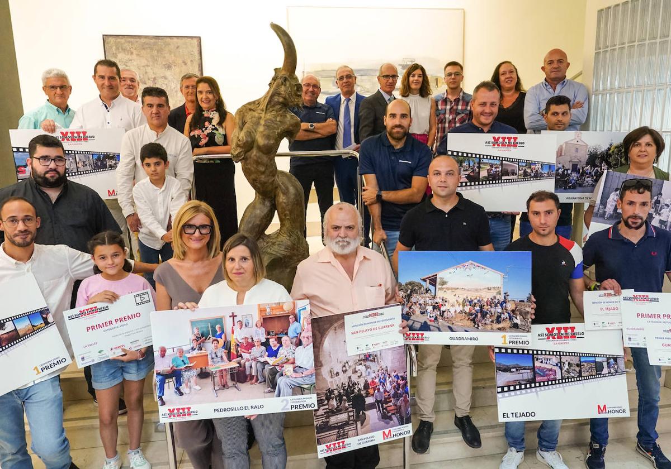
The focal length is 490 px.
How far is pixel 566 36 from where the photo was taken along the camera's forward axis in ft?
22.1

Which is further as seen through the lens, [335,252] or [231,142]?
[231,142]

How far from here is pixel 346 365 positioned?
7.70 ft

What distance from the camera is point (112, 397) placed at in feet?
8.34

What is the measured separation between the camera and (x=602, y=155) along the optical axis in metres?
3.59

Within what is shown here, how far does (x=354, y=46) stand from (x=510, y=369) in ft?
18.8

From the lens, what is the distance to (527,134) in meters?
3.37

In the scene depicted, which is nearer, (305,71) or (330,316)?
(330,316)

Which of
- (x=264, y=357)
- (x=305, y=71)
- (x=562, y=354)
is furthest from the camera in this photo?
(x=305, y=71)

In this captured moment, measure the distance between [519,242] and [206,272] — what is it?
1687 mm

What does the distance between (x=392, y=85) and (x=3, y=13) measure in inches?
143

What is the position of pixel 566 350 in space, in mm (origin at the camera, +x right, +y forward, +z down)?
(1238, 2631, 624)

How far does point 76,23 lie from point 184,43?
135 cm

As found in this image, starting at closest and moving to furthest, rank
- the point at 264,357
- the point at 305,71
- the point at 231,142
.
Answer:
the point at 264,357 < the point at 231,142 < the point at 305,71

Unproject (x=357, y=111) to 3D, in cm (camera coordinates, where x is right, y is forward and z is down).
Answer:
(20, 464, -116)

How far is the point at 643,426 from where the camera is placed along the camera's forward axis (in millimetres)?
2904

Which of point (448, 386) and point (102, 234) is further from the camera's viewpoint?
point (448, 386)

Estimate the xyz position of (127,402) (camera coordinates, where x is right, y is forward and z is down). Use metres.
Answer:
(-1.11, 2.62, 0.90)

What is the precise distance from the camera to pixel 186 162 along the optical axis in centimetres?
359

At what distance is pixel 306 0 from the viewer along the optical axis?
22.6 ft

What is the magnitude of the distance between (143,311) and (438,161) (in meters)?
1.74

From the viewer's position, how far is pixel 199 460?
8.11 feet

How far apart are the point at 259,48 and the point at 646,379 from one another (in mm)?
6057
